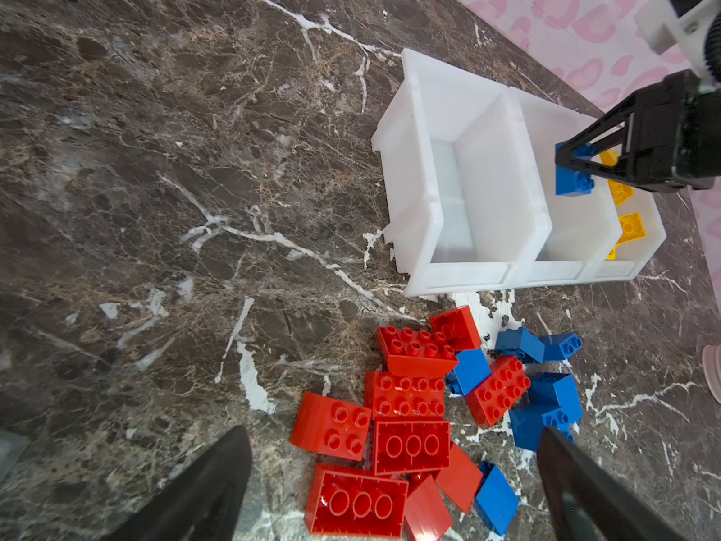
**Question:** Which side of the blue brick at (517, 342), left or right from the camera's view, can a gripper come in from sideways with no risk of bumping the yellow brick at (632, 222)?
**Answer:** Left

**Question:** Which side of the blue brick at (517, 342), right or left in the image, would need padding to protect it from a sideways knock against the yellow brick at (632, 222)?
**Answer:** Right

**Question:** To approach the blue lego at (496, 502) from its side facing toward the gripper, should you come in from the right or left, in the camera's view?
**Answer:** Left

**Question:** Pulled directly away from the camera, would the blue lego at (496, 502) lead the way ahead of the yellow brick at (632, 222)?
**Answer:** No

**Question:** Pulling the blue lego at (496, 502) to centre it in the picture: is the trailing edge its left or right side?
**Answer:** Right

